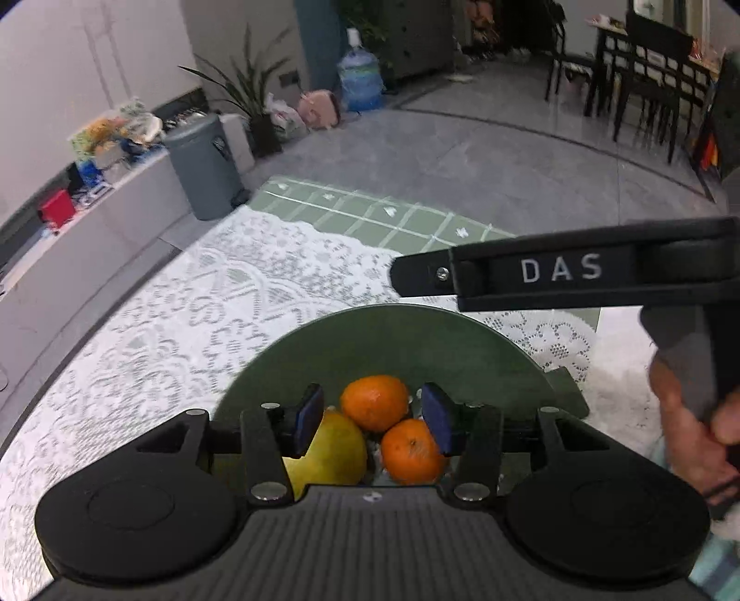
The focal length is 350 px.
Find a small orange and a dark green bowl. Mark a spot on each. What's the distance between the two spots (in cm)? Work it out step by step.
Small orange: at (376, 401), depth ~ 21.1 cm
Dark green bowl: at (412, 343), depth ~ 22.4 cm
Difference across the image ~ 4.3 cm
Depth difference = 22.4 - 21.1 = 1.3 cm
Distance = sqrt(difference across the image**2 + depth difference**2) = sqrt(4.3**2 + 1.3**2) = 4.5 cm
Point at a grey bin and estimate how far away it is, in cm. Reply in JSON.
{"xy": [201, 157], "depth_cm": 111.9}
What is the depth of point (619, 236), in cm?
6.1
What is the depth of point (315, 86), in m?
1.98
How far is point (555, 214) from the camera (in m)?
1.07
